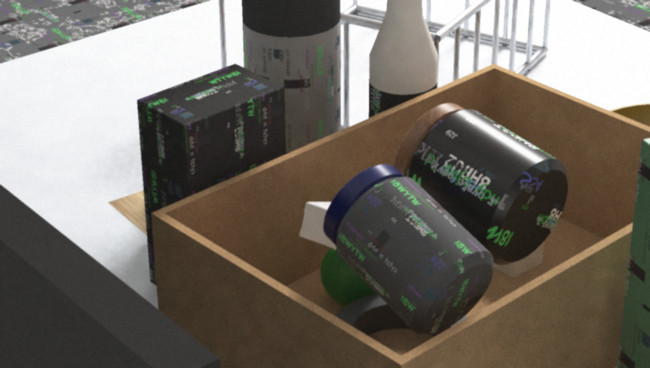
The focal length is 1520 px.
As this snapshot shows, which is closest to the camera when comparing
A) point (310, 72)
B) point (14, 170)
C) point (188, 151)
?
point (188, 151)

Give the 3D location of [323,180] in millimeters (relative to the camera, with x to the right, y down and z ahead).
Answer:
(-2, -3, 1236)

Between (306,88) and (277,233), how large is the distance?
0.570 ft

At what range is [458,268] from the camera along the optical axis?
1007 millimetres

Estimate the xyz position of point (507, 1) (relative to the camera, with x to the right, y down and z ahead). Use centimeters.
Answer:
(19.7, -19.8, 164.4)

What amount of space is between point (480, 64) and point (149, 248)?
529 millimetres

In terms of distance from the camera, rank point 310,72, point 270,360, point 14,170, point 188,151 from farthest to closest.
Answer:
1. point 14,170
2. point 310,72
3. point 188,151
4. point 270,360

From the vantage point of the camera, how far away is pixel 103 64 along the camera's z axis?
1637 mm

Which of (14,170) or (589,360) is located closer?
(589,360)

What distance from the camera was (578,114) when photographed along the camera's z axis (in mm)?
1286

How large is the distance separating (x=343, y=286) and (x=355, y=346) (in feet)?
0.673

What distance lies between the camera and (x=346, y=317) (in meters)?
1.169

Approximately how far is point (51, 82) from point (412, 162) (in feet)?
1.950

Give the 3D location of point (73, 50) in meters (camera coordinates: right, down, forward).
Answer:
(-0.277, -0.147, 1.670)

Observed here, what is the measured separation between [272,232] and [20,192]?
300mm

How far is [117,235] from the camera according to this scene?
4.359 ft

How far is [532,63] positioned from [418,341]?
1.707 ft

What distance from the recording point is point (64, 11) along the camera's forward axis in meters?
4.016

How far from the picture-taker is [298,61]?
1327mm

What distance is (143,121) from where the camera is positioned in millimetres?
1183

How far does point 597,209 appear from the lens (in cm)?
130.7

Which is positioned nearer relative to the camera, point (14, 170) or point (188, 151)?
point (188, 151)

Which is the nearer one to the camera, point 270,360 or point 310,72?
point 270,360
